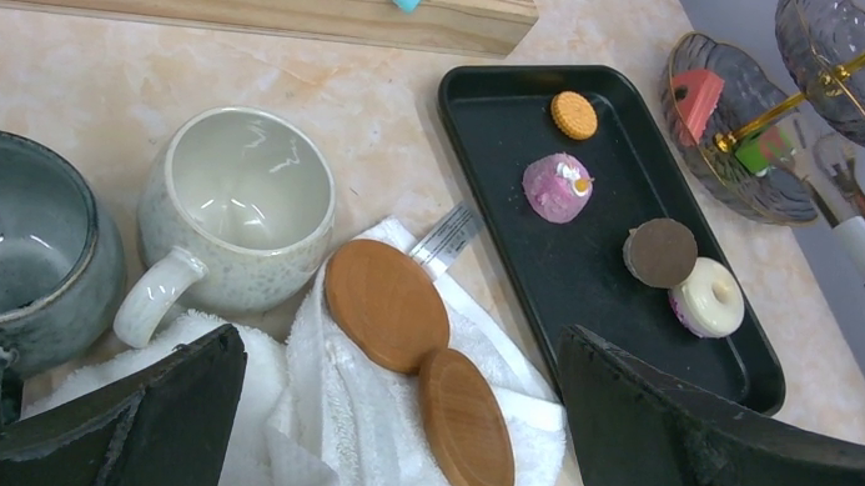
Input: If I drag the white doughnut straight away from the white mug, which way does it move in the image, right or left?
Output: Right.
Input: If the white mug were turned to face the white doughnut, would it be facing to the right or left in the photo?
Output: Right.
